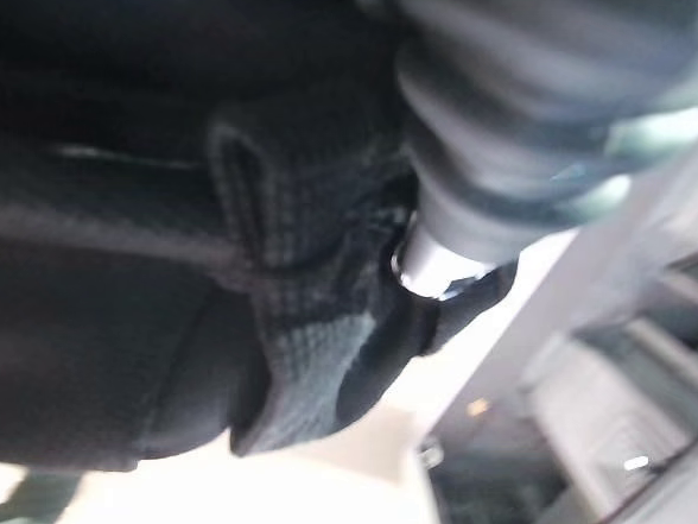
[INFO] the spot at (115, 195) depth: 0.067 meters
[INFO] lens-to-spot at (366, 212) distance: 0.080 meters
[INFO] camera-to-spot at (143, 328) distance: 0.076 meters
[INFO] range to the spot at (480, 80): 0.062 meters
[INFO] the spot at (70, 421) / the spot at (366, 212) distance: 0.073 meters
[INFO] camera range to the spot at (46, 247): 0.071 meters
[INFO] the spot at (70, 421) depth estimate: 0.074 meters
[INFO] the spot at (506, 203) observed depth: 0.071 meters
